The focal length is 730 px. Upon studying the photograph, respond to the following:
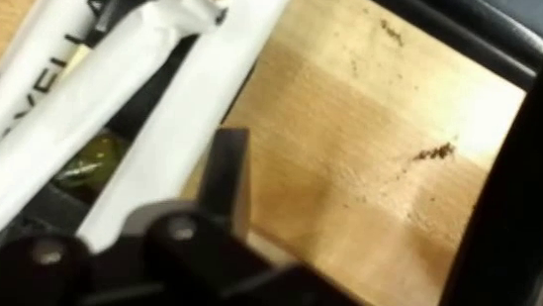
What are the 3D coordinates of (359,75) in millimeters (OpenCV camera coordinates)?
(27, -23, 217)

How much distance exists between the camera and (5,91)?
18.7cm

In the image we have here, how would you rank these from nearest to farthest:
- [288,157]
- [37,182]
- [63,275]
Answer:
[63,275] → [37,182] → [288,157]

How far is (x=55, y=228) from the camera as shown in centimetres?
19.1

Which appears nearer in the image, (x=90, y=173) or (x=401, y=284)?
(x=90, y=173)

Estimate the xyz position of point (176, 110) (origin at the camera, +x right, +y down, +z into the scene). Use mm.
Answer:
(-23, -10, 176)

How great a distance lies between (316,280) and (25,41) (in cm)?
12.5

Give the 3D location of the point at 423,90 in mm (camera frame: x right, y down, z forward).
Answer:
(47, -19, 220)

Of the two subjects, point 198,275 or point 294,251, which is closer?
point 198,275

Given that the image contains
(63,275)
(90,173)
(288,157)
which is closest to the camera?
(63,275)

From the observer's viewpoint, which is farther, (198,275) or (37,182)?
(37,182)

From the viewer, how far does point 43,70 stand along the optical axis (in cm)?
18.7

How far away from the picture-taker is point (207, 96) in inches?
7.02

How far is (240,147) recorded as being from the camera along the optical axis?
147mm

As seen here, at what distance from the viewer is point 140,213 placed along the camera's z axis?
178 millimetres

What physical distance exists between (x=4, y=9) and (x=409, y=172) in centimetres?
12.7

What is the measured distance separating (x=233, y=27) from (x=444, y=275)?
0.362ft

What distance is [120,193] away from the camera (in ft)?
0.58

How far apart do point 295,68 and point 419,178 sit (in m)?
0.05

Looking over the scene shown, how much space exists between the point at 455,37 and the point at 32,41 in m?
0.12

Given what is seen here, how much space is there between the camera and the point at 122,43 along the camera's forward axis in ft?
0.56

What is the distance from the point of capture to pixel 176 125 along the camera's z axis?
177 mm

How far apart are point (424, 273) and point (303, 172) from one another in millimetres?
52
